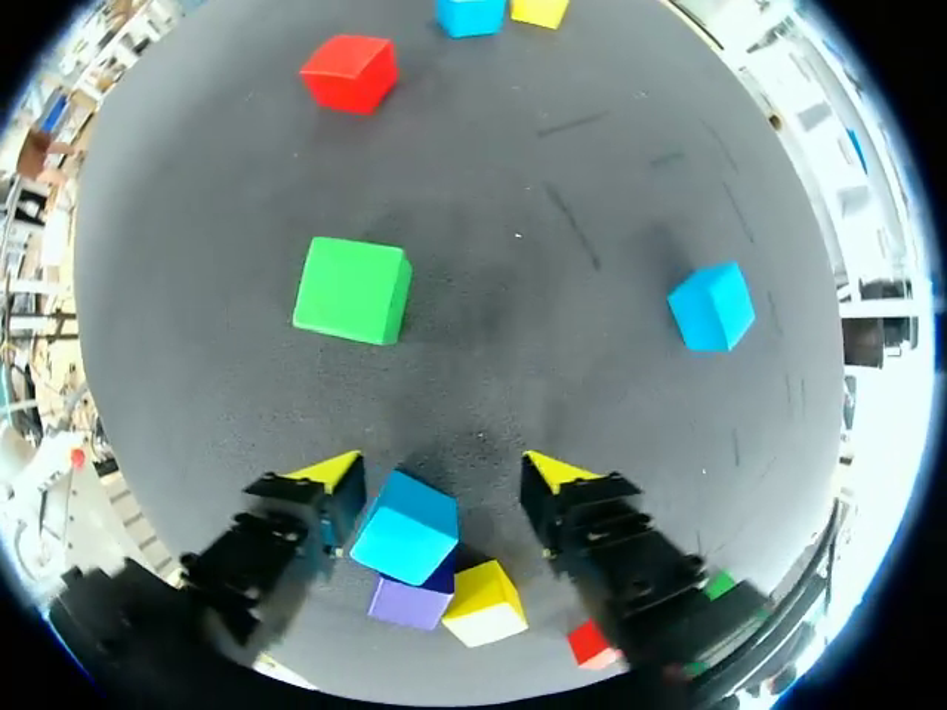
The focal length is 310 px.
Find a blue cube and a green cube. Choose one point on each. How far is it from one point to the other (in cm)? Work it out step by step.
Blue cube: at (409, 531), depth ≈ 8.3 cm
Green cube: at (352, 287), depth ≈ 8.6 cm
Offset in the image plane ≈ 7.6 cm
Depth offset = 8.6 − 8.3 = 0.3 cm
Straight-line distance = √(offset in the image plane² + depth offset²) = √(7.6² + 0.3²) = 7.6 cm
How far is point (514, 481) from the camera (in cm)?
12.0
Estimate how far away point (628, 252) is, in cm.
11.8
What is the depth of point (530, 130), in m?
0.116
